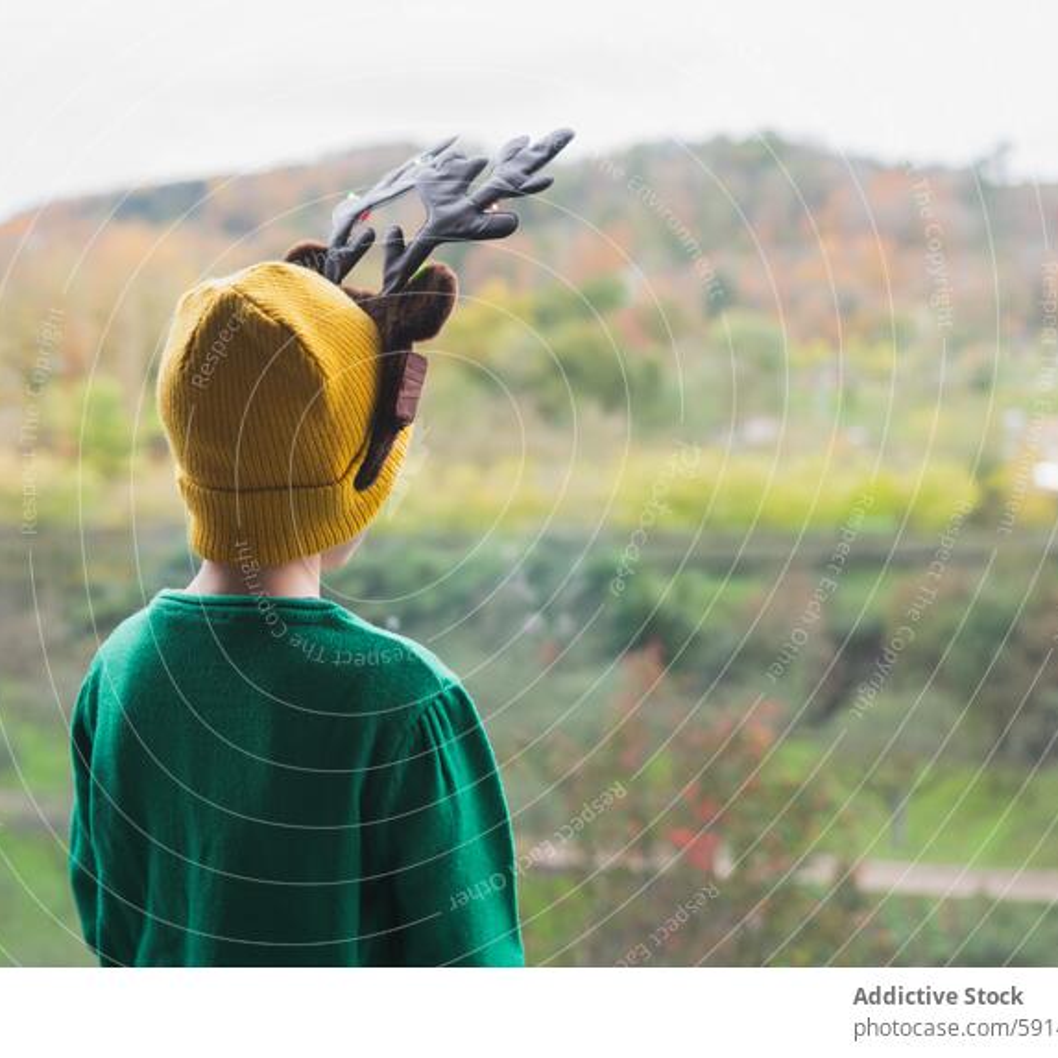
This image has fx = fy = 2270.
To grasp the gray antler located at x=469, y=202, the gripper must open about 0.07 m.
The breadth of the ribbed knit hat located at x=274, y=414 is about 0.16 m.
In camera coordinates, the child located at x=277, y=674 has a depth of 1.52 m.
